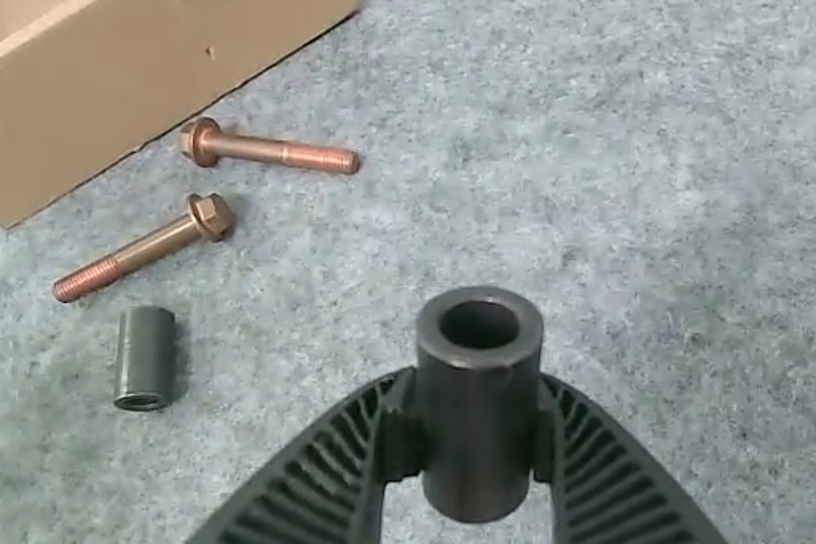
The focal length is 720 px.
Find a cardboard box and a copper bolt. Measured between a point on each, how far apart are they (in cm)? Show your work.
Cardboard box: at (134, 15), depth ≈ 27.2 cm
Copper bolt: at (204, 142), depth ≈ 29.5 cm
Gap in the image plane ≈ 4.7 cm
Depth gap = 29.5 - 27.2 = 2.3 cm
Straight-line distance = √(gap in the image plane² + depth gap²) = √(4.7² + 2.3²) = 5.2 cm
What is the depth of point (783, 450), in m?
0.216
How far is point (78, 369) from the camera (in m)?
0.272
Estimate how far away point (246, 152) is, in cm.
29.3
